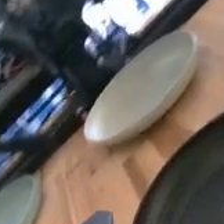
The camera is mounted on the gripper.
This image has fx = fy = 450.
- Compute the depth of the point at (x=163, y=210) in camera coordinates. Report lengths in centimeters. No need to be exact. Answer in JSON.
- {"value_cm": 38}
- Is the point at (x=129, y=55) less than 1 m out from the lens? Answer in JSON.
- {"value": true}
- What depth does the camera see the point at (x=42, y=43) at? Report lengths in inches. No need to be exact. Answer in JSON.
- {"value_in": 27}
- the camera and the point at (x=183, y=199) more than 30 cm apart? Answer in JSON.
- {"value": true}
